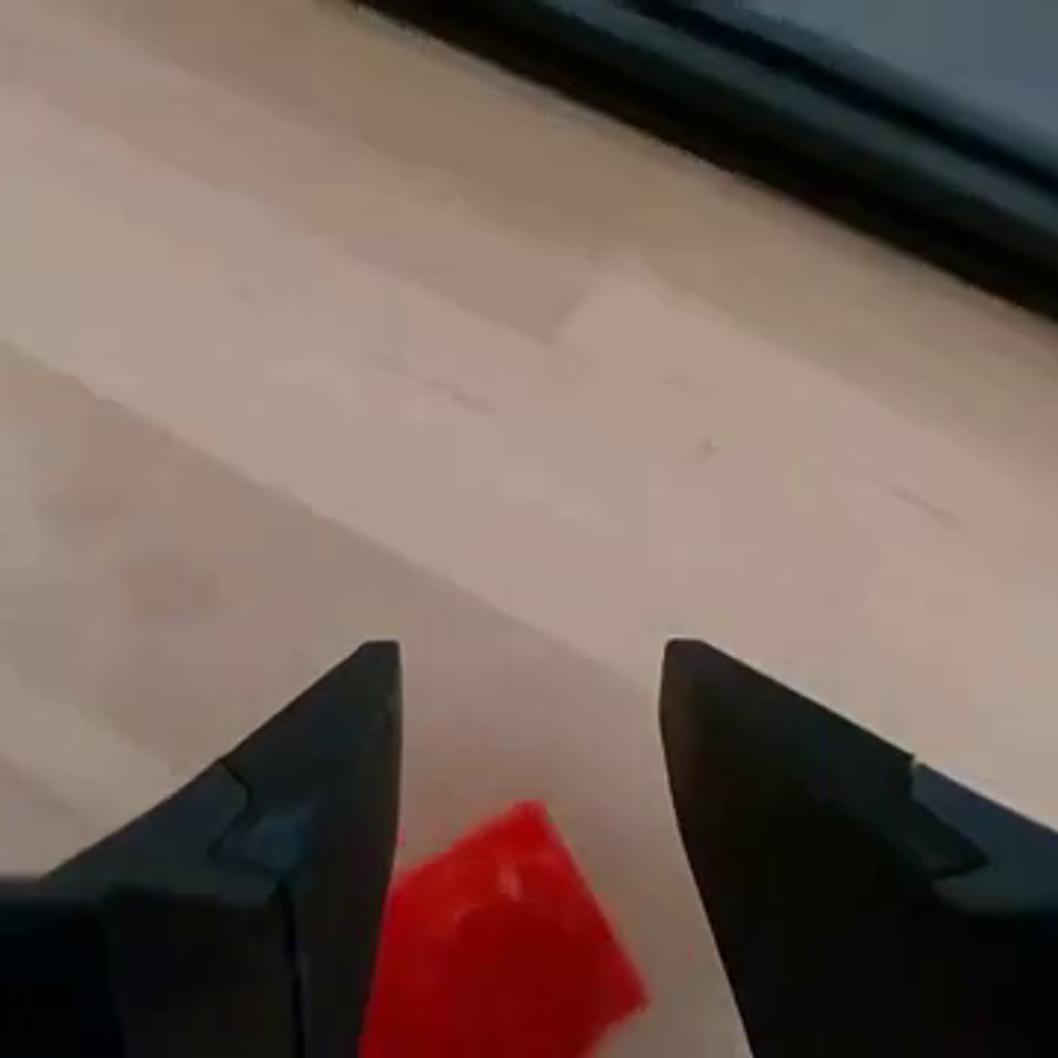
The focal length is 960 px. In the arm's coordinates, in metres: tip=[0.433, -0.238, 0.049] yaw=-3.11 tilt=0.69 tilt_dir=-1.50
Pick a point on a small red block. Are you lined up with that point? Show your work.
Small red block: pixel (506, 983)
Where the gripper would land, going straight down: (525, 743)
Gap right in the image ≈ -0.003 m
Gap up in the image ≈ -0.036 m
Image right, in the arm's axes = (cos(yaw), sin(yaw)) = (cos(-3.11), sin(-3.11)) = (-1.000, -0.032)
Image up, in the arm's axes = (-sin(yaw), cos(yaw)) = (0.032, -1.000)
Move = gap right × image right + gap up × image up = -0.003 × (-1.000, -0.032) + (-0.036) × (0.032, -1.000) = (0.002, 0.036) m
New position = tip + move = (0.433, -0.238) + (0.002, 0.036) = (0.435, -0.202) m
Length of the move = √(0.002² + 0.036²) = 0.036 m
Lined up (within 0.02 m)? 0.036 ≥ 0.02, so no
